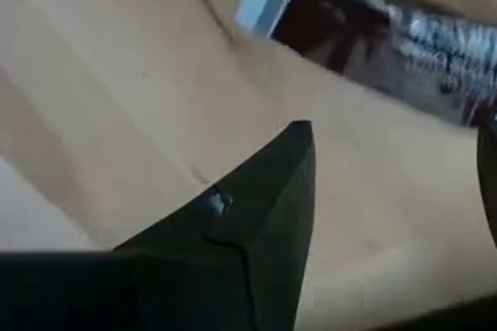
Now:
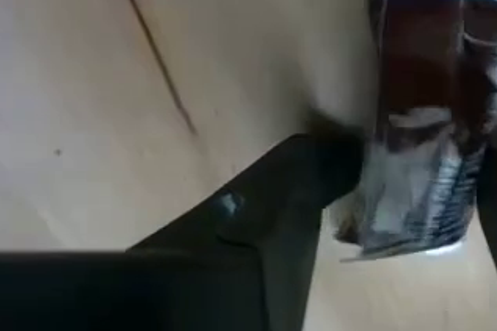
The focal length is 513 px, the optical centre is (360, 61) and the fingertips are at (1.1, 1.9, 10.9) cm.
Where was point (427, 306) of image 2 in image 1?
[463, 173]
